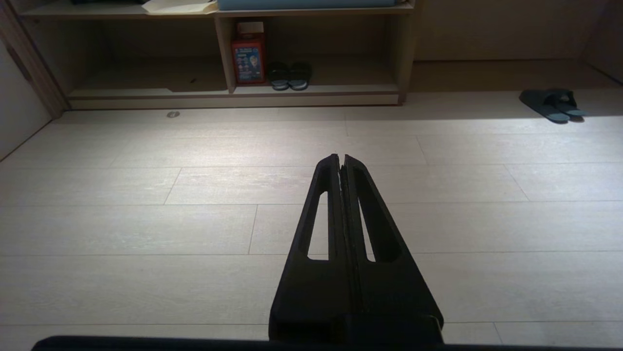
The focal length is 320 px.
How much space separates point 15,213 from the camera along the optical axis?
3.386 ft

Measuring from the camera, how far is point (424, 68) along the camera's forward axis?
1.830 meters

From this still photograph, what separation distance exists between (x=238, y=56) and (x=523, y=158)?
50.40 inches

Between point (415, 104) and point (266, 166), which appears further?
point (415, 104)

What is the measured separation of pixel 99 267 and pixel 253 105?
93.3 centimetres

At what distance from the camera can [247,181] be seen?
1133 millimetres

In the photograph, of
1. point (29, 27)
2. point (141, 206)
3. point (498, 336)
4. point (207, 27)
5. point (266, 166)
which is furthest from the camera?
point (207, 27)

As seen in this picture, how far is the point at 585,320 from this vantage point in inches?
29.11

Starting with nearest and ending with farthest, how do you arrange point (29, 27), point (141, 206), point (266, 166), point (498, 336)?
point (498, 336) → point (141, 206) → point (266, 166) → point (29, 27)

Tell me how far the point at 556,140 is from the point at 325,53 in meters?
1.193

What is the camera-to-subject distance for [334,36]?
70.14 inches

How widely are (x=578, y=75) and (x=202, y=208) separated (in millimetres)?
2036

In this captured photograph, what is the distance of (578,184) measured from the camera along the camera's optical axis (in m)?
1.092

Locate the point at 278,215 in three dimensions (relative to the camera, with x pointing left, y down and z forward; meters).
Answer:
(0.111, 0.121, 1.010)

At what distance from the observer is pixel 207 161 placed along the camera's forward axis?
4.013 feet

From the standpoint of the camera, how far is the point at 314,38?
5.876 feet

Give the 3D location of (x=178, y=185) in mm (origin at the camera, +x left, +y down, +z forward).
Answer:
(478, 30, 1119)

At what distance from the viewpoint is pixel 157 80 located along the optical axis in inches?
63.29

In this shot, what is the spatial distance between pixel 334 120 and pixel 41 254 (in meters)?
1.136

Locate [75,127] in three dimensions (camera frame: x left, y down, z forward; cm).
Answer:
(107.6, -22.3, 142.0)

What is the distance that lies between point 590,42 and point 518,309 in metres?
1.864

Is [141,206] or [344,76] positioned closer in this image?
[141,206]

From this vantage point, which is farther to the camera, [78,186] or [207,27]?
[207,27]
